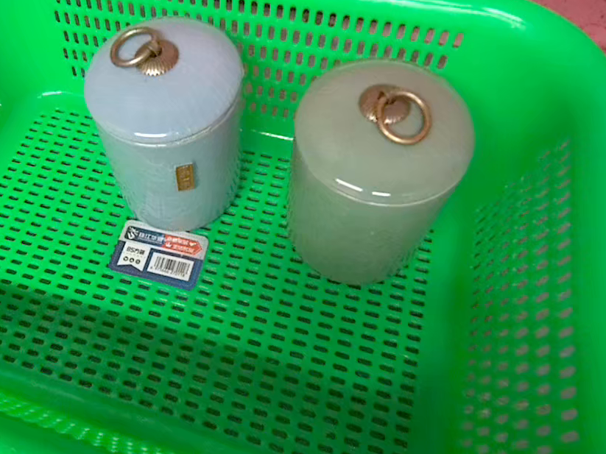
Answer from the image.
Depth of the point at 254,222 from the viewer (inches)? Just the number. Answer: 12.2
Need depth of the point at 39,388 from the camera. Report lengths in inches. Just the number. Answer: 9.5
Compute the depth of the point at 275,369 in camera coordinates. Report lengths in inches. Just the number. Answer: 10.4
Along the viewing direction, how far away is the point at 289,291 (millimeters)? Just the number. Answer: 289
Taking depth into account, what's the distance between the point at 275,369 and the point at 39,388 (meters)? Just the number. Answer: 0.128
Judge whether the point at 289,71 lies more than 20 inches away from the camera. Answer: No
